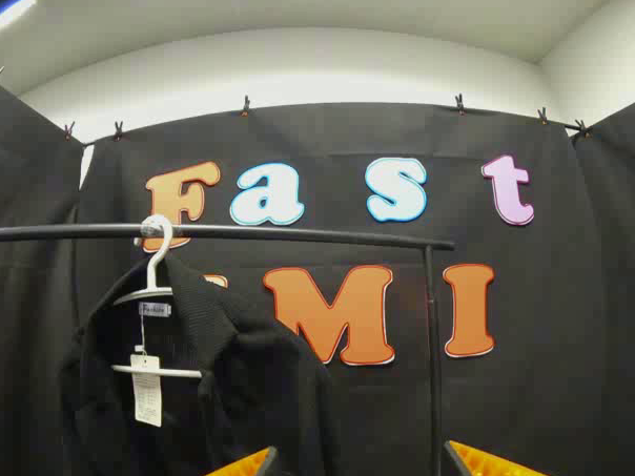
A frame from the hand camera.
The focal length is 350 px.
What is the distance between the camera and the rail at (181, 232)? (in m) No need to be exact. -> 0.41 meters
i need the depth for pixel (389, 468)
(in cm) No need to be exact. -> 84 centimeters
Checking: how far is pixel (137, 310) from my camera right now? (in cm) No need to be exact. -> 38 centimeters
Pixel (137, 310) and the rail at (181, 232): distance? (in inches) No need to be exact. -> 5 inches
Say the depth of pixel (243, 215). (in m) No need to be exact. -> 1.10 meters
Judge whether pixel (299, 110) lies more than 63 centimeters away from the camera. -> yes
